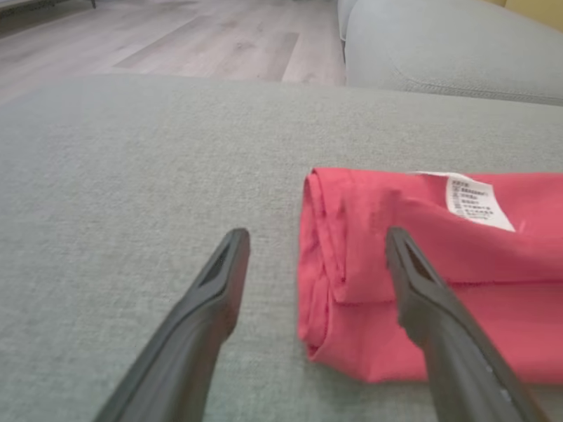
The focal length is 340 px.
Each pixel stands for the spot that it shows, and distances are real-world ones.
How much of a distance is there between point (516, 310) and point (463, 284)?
0.024 m

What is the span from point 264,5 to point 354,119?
2.932 meters

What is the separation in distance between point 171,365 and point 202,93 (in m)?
0.307

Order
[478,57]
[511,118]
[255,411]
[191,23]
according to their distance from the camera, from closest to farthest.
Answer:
[255,411]
[511,118]
[478,57]
[191,23]

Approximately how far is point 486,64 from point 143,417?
648 mm

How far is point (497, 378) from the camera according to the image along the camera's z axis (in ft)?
0.195

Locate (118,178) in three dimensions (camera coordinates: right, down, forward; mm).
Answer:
(-98, -20, 217)

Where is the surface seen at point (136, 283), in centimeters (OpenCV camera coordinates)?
(-6.4, 3.2, 15.7)

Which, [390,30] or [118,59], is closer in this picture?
[390,30]

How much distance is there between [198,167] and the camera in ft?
0.734

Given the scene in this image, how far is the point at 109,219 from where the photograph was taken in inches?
7.42

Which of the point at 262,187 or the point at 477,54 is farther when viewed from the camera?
the point at 477,54

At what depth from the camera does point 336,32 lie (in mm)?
2160

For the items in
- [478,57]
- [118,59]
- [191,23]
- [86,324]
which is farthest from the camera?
[191,23]

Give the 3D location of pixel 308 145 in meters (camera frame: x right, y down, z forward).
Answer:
(0.019, -0.047, 0.245)

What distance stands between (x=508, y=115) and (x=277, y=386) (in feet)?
1.023

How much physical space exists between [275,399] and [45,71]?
1.702m

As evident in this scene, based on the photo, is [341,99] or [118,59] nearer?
[341,99]

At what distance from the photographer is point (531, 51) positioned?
0.571 metres

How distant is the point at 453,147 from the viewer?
0.245 meters

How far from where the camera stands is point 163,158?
0.769ft

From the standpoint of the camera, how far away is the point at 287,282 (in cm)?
15.5

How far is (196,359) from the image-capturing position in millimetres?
69
